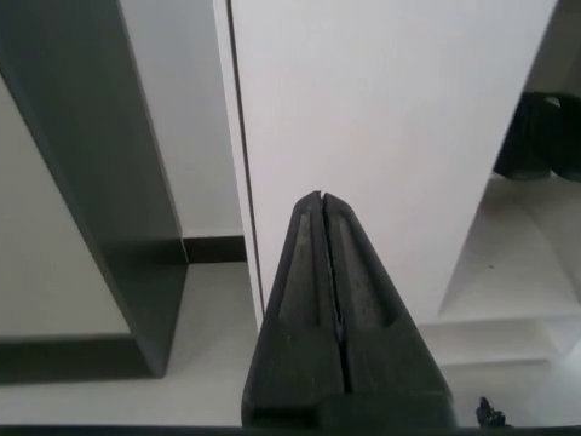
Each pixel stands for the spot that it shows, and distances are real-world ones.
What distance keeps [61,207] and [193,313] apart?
1.318ft

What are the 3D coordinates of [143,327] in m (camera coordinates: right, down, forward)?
(-0.224, 0.167, 0.602)

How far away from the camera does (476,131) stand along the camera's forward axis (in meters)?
0.391

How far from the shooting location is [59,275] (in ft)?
1.641

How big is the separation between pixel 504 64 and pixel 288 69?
0.624 feet

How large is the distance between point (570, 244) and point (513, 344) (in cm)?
19.6

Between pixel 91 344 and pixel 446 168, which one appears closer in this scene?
pixel 446 168

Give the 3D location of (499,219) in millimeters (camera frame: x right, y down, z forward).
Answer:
(387, 3, 734)

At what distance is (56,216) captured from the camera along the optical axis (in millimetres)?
438

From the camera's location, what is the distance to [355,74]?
1.147ft

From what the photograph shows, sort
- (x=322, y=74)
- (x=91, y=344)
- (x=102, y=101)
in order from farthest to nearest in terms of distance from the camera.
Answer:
(x=91, y=344), (x=102, y=101), (x=322, y=74)

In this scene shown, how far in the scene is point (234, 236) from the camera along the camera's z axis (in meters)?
0.838

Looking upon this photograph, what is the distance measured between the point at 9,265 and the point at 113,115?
22.9cm

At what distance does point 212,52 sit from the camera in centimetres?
60.2

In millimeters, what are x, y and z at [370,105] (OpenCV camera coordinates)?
(75, -104, 370)

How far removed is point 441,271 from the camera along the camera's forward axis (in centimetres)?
52.5

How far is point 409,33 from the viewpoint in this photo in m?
0.330

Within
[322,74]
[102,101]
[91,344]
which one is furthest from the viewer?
[91,344]

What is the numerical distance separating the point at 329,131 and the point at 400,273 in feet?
0.767

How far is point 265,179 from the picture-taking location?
0.418 meters

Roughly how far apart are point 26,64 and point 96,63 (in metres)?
0.140

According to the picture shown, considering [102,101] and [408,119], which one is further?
[102,101]

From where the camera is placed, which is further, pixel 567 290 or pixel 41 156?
pixel 567 290
